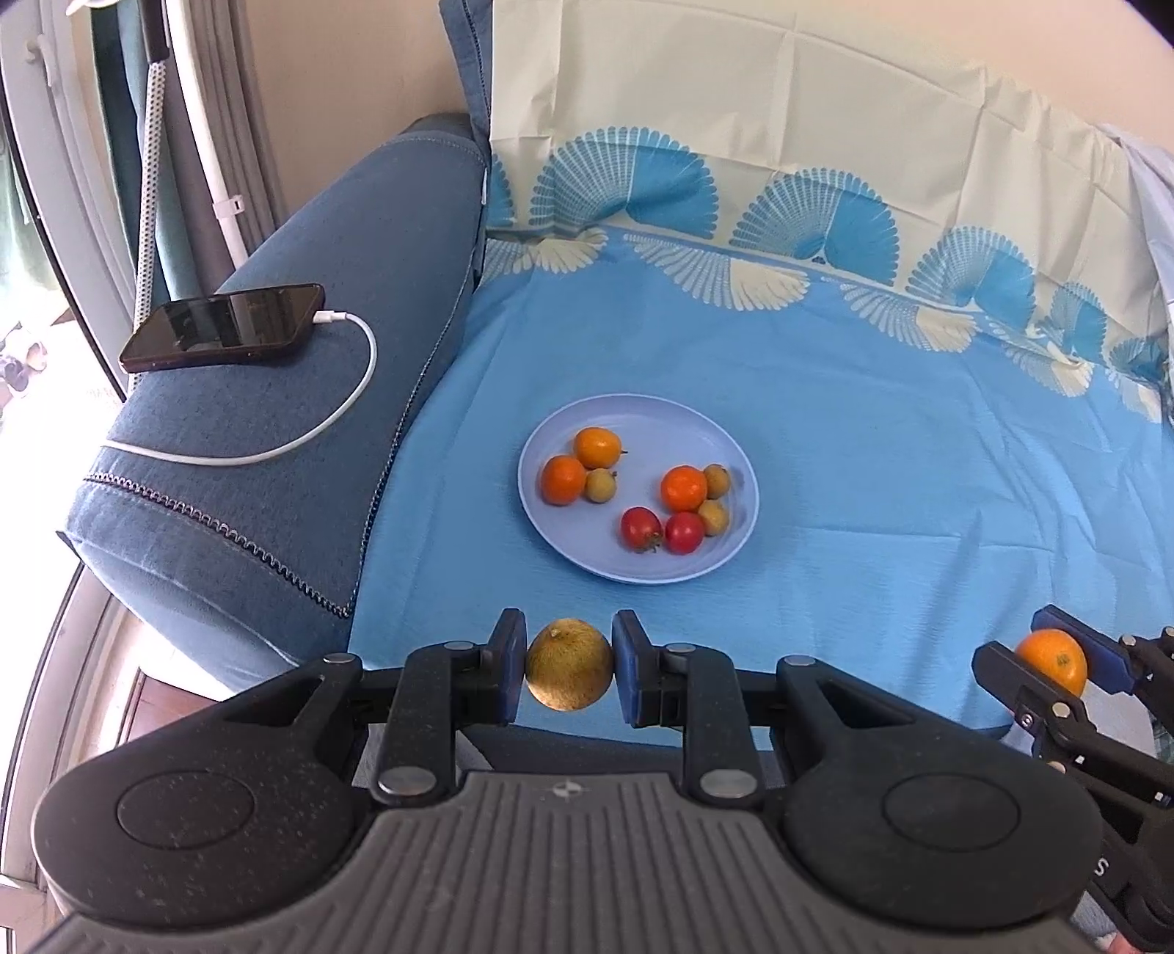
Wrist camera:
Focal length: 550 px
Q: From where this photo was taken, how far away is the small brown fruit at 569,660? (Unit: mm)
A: The photo places the small brown fruit at 569,660 at a depth of 125 millimeters.
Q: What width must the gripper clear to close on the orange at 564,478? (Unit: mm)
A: For the orange at 564,478, the width is 34 millimeters.
